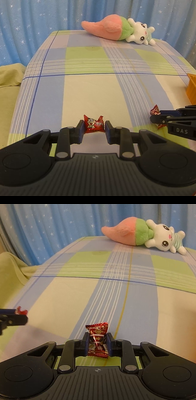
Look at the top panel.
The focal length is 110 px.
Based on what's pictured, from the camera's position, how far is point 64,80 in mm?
293

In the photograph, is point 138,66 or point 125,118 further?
point 138,66

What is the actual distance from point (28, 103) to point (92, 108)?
0.158 metres

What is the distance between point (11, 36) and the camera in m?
0.540

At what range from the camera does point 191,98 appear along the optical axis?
28.5 centimetres

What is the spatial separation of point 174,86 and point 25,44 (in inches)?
35.79

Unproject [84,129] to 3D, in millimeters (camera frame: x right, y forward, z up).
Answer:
(-17, 137, -39)

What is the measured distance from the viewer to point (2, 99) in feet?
1.964

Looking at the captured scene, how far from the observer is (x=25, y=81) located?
281mm

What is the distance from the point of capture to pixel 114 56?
394 millimetres

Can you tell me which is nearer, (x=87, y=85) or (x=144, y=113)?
(x=144, y=113)

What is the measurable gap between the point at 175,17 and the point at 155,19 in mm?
258

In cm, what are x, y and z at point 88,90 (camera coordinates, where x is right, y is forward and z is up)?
(-2.5, 28.0, 1.9)

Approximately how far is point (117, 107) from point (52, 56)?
29.2 centimetres

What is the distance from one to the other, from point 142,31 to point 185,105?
0.396 meters

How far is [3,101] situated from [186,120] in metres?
0.927

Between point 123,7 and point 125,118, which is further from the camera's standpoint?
point 123,7

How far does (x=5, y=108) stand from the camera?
1.846ft

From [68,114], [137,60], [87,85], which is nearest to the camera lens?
[68,114]

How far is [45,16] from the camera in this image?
0.510 metres

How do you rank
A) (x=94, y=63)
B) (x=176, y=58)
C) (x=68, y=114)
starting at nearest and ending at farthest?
(x=68, y=114), (x=94, y=63), (x=176, y=58)

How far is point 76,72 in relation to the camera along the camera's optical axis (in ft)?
1.047

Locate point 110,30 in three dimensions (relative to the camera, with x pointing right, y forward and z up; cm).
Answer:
(5.6, 42.7, 29.2)
